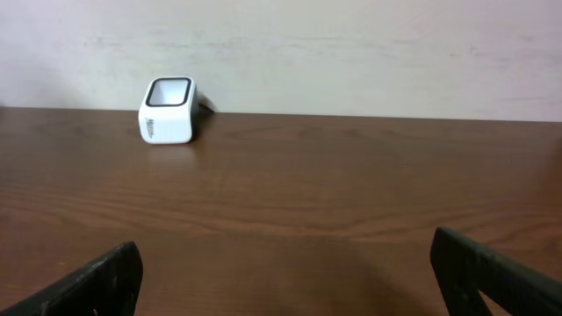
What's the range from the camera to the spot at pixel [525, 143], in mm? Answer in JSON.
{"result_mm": 497}
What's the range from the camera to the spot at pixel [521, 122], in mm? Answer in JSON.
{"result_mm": 570}
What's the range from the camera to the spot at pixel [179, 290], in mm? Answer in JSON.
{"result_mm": 264}
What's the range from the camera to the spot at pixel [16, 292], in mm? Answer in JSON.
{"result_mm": 262}
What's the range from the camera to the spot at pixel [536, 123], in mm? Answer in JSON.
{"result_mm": 568}
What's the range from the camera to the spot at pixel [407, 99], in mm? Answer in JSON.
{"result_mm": 568}
